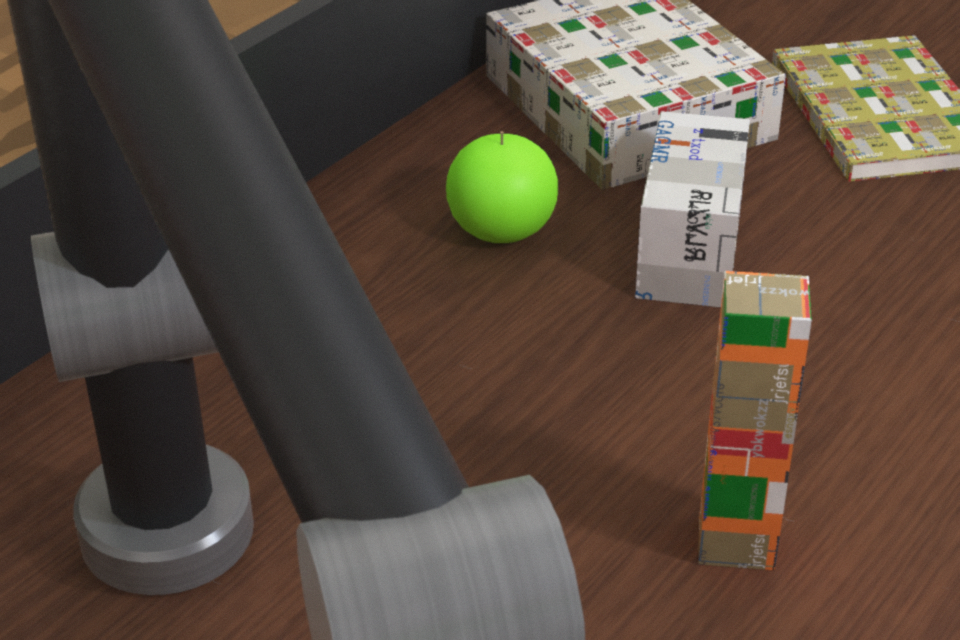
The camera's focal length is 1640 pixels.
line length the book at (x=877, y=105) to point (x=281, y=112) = 49.4 cm
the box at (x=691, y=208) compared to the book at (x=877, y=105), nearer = The box
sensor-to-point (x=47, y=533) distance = 99.8 cm
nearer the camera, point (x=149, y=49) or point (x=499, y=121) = Point (x=149, y=49)
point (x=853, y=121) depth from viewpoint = 134.0 cm
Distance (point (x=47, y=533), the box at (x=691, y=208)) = 47.5 cm
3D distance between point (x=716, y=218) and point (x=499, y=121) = 30.6 cm
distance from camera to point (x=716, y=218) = 112.5 cm
